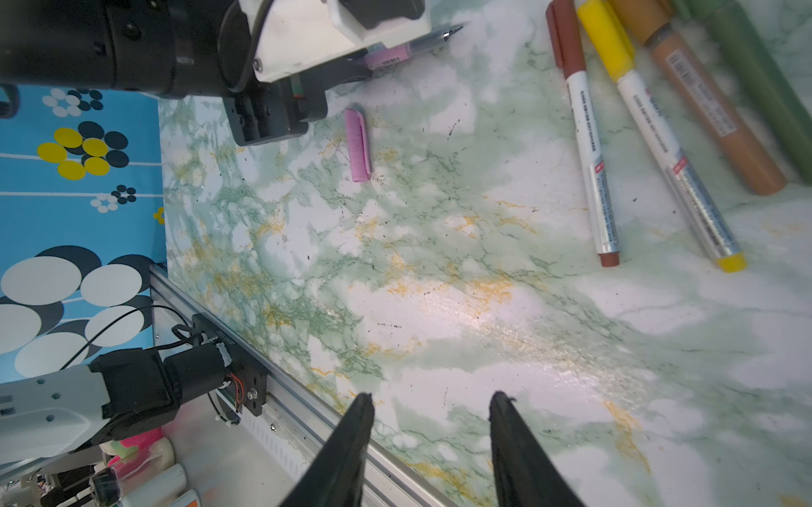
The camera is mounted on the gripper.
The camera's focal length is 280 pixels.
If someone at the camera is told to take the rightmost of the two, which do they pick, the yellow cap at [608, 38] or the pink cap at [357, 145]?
the yellow cap
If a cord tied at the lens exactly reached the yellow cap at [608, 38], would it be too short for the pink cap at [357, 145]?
yes
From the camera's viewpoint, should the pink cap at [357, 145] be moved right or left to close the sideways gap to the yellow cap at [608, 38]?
right
